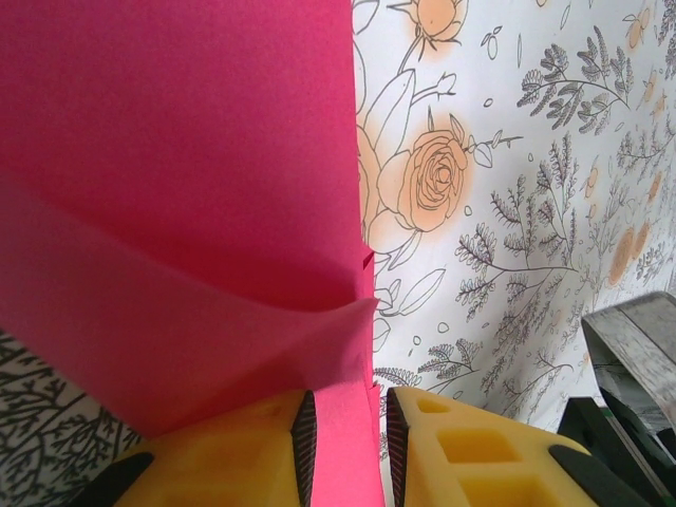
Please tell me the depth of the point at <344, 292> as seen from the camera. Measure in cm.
9.1cm
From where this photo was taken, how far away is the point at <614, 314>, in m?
0.112m
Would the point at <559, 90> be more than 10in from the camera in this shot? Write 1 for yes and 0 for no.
0
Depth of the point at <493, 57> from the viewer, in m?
0.108m
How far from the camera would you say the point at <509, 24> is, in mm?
108mm
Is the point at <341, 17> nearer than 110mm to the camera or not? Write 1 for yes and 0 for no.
1
